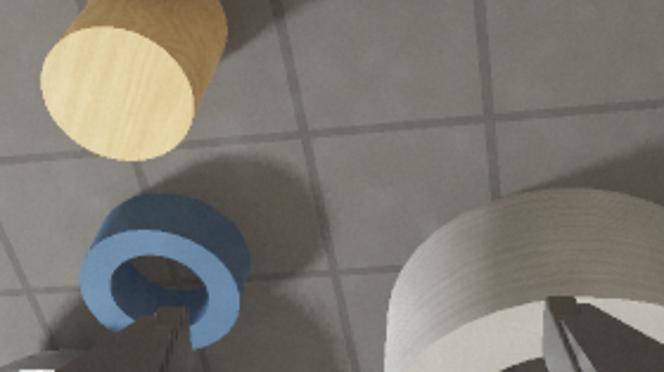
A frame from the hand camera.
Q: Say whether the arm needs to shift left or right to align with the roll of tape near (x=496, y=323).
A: Right.
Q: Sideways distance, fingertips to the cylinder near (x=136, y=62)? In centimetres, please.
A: Left 5.4 cm.
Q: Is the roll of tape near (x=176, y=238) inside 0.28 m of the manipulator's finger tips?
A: Yes.
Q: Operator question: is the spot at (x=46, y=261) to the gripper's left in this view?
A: Yes.
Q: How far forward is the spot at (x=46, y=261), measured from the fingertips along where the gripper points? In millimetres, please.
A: Approx. 146 mm.
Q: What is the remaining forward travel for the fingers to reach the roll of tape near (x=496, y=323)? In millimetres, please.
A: Approx. 80 mm.
